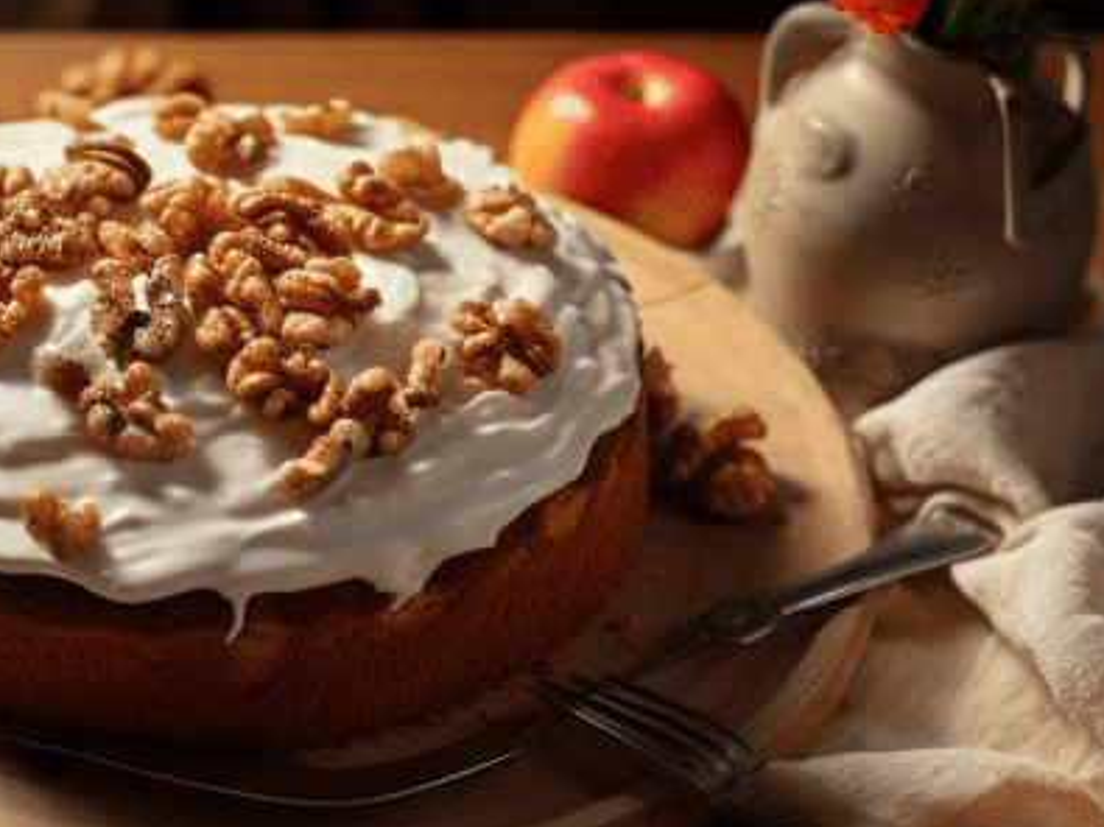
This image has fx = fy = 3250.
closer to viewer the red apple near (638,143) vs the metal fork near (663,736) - The metal fork
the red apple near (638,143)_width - 7.4 cm
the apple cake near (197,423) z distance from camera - 80.8 cm
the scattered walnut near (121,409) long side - 4.3 cm
